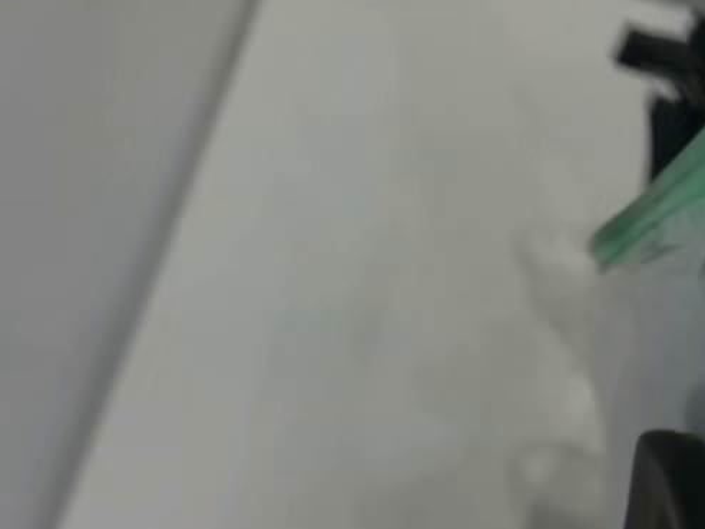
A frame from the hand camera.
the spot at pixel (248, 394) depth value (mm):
476
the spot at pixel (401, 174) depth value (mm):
584
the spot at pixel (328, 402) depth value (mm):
466
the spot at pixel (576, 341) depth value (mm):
470
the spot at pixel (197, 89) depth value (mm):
660
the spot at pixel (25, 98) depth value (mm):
493
